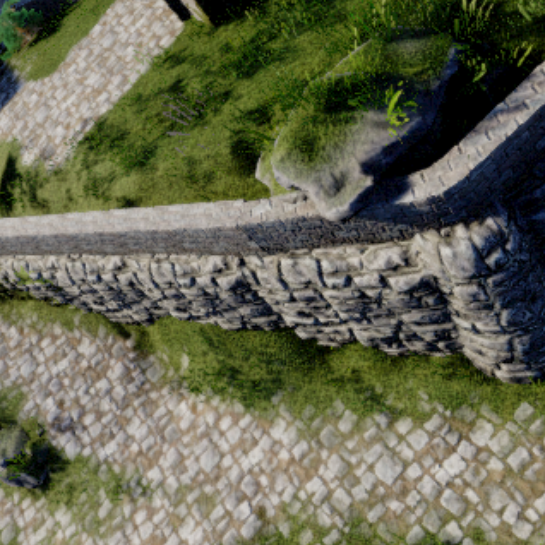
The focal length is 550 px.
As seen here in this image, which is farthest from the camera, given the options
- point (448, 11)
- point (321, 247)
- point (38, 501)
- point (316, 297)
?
point (38, 501)

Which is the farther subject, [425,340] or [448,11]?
[425,340]

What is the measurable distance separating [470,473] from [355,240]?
4.65 m

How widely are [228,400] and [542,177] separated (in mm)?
7948

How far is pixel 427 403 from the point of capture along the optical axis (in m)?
10.7

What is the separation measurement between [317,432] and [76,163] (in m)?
8.02

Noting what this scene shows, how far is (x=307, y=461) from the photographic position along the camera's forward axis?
11.5 meters

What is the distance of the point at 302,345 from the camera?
11778 mm

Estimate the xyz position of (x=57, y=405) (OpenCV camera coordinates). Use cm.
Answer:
(-570, 343, 1459)

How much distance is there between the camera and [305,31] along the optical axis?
9.88 metres

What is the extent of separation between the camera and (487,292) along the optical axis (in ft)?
26.7

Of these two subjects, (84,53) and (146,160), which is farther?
(84,53)

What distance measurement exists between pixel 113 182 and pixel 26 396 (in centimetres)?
717

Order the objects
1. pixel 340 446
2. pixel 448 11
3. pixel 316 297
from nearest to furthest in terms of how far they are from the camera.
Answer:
pixel 448 11 → pixel 316 297 → pixel 340 446

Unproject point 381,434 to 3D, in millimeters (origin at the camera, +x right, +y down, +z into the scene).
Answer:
(1982, 2947, 11003)

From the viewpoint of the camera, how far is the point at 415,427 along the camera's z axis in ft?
35.3

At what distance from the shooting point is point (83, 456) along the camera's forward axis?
13904 mm

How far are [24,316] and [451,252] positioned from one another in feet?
42.0

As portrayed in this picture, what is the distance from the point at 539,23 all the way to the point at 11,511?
1594cm

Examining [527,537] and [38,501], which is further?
[38,501]

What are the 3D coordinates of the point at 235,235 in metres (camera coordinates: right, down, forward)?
(-0.64, -0.65, 9.13)

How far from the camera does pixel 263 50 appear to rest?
10308mm

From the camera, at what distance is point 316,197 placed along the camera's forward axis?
24.9ft
